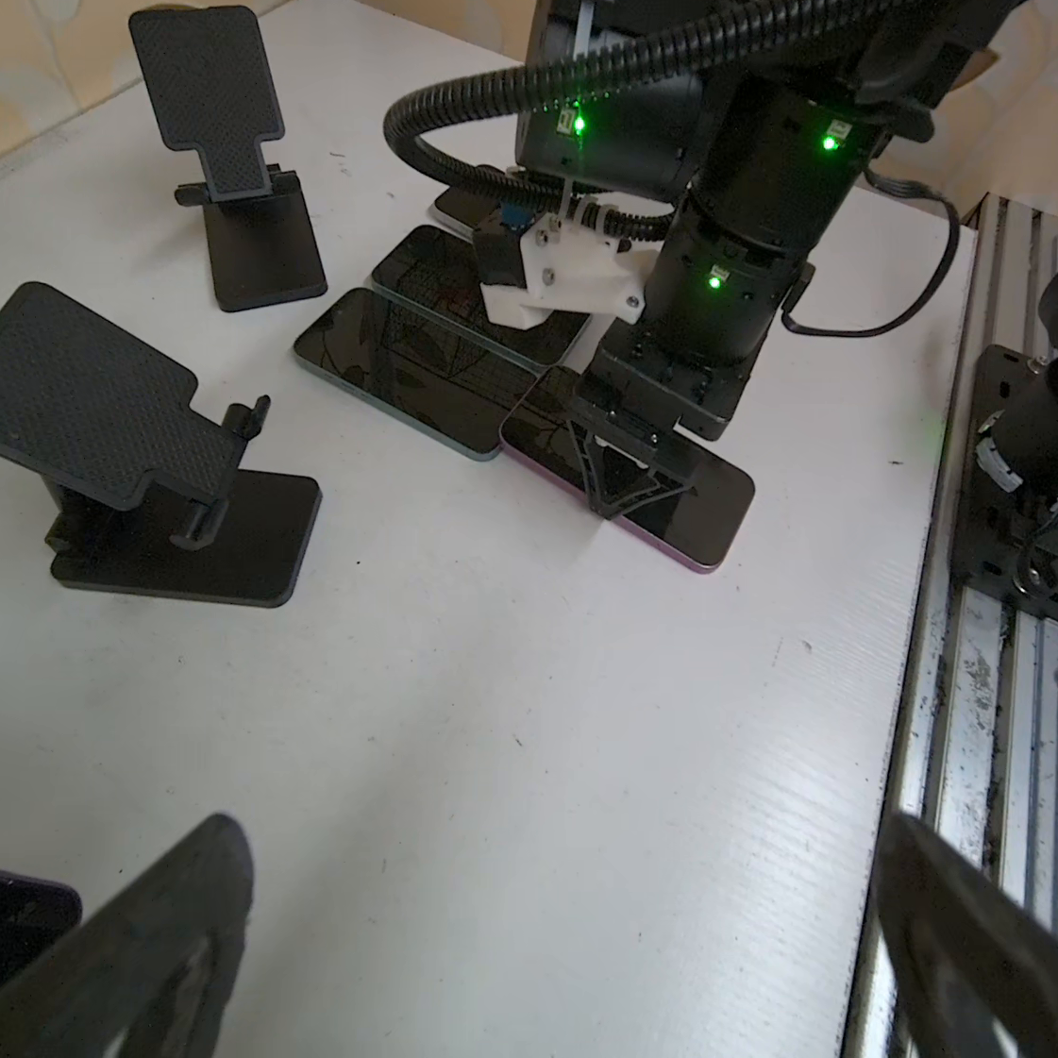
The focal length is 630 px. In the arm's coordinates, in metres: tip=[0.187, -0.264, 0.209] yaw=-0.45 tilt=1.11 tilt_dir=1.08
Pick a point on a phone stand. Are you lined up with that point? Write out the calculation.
Phone stand: at (61, 394)
Where the gripper would land if lowered vertically: (520, 944)
Offset right in the picture ≈ -0.185 m
Offset up in the picture ≈ 0.160 m
Picture right, in the arm's axes = (cos(yaw), sin(yaw)) = (cos(-0.45), sin(-0.45)) = (0.900, -0.435)
Picture up, in the arm's axes = (-sin(yaw), cos(yaw)) = (0.435, 0.900)
Move = offset right × picture right + offset up × picture up = -0.185 × (0.900, -0.435) + 0.160 × (0.435, 0.900) = (-0.097, 0.224) m
Goal = tip + move = (0.187, -0.264) + (-0.097, 0.224) = (0.090, -0.040) m
Distance to move = √((-0.097)² + 0.224²) = 0.244 m
Lined up (within 0.02 m)? 0.244 ≥ 0.02, so no
